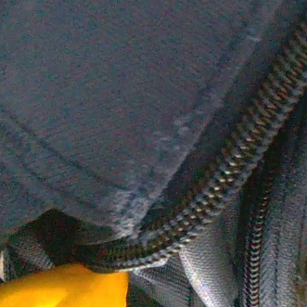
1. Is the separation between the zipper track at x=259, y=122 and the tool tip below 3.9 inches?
yes
